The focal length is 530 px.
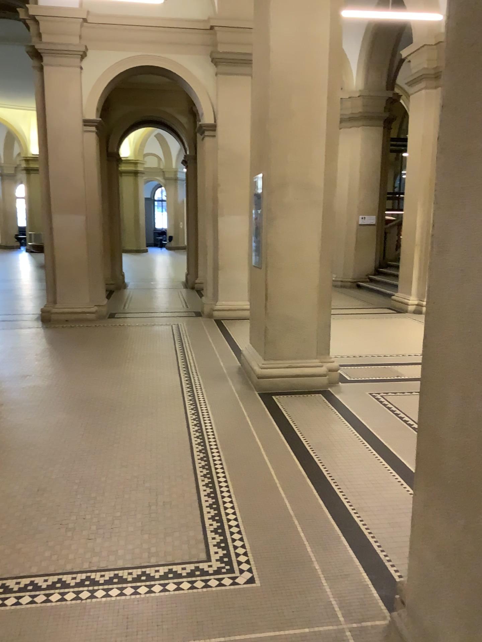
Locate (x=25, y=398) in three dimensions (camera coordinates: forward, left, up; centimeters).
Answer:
(475, 192, -76)

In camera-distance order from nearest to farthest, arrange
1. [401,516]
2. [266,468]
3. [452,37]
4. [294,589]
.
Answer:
[452,37]
[294,589]
[401,516]
[266,468]

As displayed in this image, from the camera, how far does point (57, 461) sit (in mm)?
3574

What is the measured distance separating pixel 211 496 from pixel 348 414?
5.83ft

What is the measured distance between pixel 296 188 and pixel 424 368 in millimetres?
3515

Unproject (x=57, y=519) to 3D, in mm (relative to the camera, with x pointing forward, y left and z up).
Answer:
(2887, 986, -1112)

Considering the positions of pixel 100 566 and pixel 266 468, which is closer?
pixel 100 566

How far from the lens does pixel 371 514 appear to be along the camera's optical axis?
117 inches

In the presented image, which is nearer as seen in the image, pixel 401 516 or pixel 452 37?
pixel 452 37

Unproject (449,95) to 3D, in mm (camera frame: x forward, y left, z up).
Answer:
(1520, -597, 624)

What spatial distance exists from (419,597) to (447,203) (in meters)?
1.26

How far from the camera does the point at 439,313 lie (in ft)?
5.34

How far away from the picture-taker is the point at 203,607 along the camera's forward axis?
2260 mm

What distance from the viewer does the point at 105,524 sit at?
2844 millimetres

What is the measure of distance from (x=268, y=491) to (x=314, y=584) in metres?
0.85

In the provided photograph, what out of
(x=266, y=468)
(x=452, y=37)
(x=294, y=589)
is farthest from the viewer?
(x=266, y=468)

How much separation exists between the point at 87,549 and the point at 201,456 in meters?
1.17

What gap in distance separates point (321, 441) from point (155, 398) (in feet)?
5.28

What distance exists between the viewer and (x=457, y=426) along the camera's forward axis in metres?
1.58

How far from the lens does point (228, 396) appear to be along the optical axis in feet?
16.1

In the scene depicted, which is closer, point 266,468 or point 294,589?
point 294,589

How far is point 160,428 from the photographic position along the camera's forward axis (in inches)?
163

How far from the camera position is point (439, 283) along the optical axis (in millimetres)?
1623
